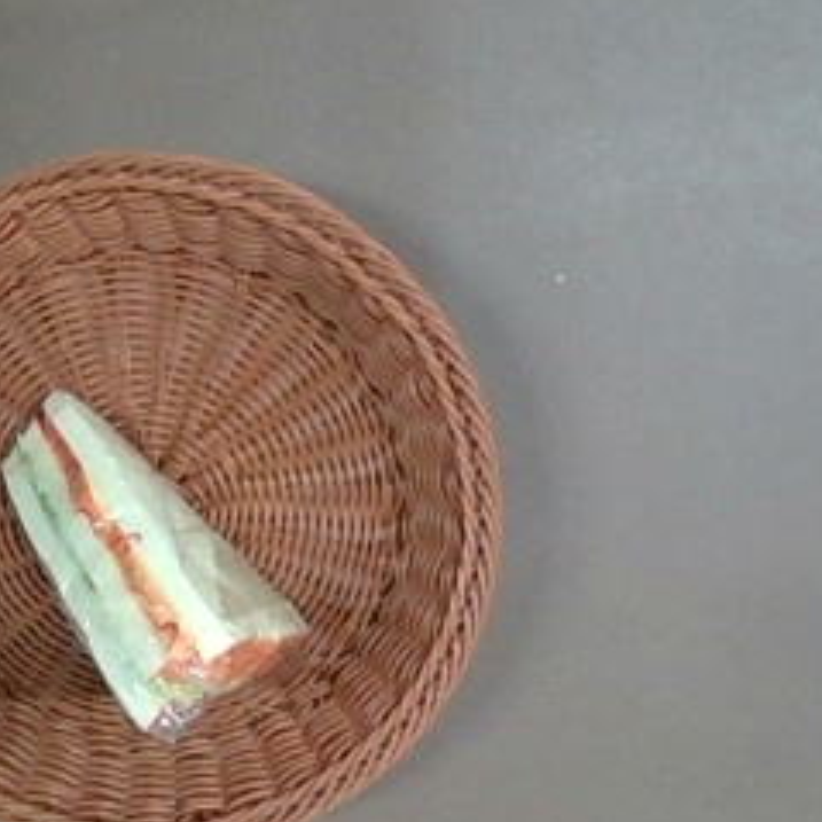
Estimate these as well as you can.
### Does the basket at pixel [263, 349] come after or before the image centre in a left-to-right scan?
before

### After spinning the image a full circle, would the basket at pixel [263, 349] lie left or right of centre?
left

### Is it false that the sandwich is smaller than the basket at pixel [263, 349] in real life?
no

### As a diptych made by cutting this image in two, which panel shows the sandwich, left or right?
left

